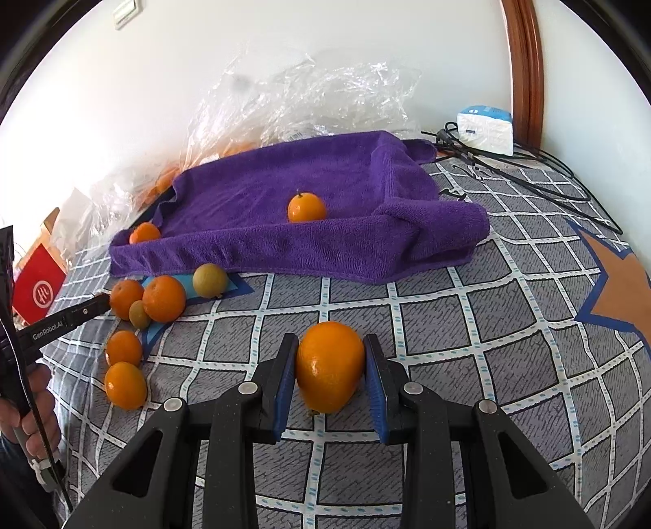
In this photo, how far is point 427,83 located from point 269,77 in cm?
29.6

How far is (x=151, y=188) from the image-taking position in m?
0.37

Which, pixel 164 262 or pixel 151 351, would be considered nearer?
pixel 151 351

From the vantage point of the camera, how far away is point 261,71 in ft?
1.11

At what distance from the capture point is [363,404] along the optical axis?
11.0 centimetres

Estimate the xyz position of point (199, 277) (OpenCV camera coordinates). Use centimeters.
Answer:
(-9.7, 0.1, 16.9)

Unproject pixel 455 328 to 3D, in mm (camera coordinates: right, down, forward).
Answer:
(69, 28, 125)

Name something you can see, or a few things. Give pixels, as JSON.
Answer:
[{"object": "red box", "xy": [39, 291]}]

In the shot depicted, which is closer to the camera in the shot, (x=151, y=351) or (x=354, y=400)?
(x=354, y=400)

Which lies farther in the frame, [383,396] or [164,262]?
[164,262]

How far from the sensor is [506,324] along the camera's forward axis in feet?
0.38

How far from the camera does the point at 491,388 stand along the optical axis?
9.5cm

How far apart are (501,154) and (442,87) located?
19.8 centimetres

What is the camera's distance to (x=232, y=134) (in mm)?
386

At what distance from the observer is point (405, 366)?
0.391ft

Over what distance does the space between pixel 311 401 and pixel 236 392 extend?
3.7cm

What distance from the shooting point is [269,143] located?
34.5 cm

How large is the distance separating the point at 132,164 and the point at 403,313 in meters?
0.72
